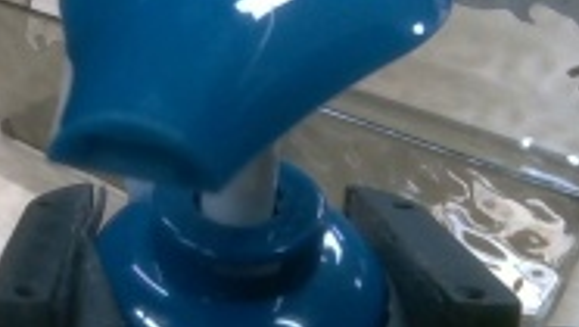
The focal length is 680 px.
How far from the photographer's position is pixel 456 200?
0.683ft

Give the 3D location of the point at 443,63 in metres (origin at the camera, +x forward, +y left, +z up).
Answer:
(0.362, -0.074, 0.049)

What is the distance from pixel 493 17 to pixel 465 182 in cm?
16.0

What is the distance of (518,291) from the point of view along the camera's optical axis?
0.218 metres

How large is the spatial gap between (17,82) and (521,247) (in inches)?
8.50

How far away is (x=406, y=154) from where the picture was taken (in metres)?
0.208

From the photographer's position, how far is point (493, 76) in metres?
0.352

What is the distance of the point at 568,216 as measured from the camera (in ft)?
0.641

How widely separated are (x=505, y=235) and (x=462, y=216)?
0.013m

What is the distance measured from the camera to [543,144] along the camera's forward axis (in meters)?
0.352

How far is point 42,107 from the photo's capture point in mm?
295

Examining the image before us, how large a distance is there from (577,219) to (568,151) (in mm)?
163

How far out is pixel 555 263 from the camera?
0.207 m

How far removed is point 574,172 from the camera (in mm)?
342

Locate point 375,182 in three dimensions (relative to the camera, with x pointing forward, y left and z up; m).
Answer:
(0.219, -0.025, -0.006)

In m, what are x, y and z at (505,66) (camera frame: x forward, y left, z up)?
(0.346, -0.099, 0.045)
